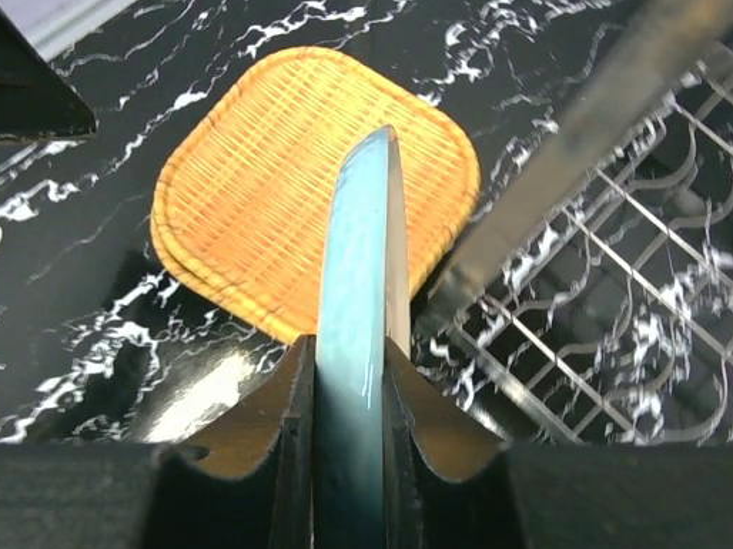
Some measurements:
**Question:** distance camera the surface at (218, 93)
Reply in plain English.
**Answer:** Looks like 18.0 inches.

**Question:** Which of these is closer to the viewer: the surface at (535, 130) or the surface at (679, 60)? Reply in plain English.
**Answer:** Closer: the surface at (679, 60)

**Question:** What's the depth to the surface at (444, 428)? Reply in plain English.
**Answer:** It's roughly 3.4 inches from the lens.

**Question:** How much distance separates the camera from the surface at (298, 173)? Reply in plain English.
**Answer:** It's roughly 16.3 inches from the lens.

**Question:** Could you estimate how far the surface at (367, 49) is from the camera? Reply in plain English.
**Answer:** Roughly 18.7 inches.

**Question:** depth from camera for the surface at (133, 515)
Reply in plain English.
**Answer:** It's 1.2 inches away.

